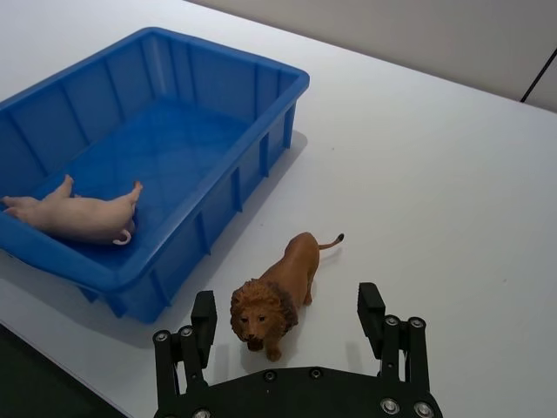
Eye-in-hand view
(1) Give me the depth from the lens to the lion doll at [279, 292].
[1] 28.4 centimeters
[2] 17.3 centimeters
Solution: [2]
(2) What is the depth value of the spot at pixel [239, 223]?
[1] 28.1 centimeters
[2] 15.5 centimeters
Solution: [1]
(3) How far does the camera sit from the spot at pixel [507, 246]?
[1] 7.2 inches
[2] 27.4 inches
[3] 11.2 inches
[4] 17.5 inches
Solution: [3]
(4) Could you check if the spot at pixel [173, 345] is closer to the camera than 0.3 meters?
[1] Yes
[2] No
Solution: [1]
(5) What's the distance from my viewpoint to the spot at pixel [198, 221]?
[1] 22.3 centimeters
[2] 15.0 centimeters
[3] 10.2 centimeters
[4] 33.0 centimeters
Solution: [1]
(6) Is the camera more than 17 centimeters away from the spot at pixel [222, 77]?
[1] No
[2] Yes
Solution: [2]
